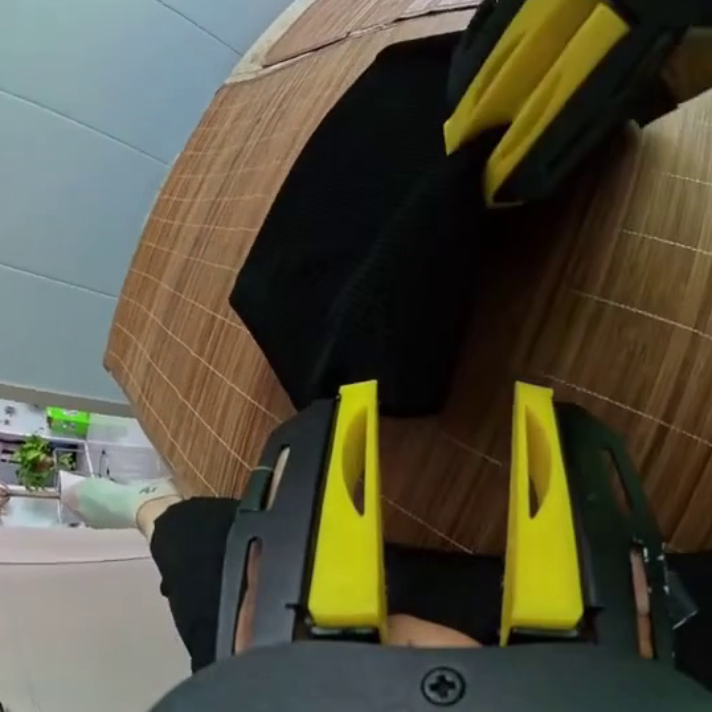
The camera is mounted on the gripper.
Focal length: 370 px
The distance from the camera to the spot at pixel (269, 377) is 45.4 cm.
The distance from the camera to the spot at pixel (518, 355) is 26.5 cm.
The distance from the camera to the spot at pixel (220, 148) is 79.8 cm.
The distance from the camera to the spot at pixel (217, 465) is 49.7 cm.
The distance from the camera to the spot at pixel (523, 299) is 27.1 cm.
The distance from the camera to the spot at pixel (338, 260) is 31.7 cm.
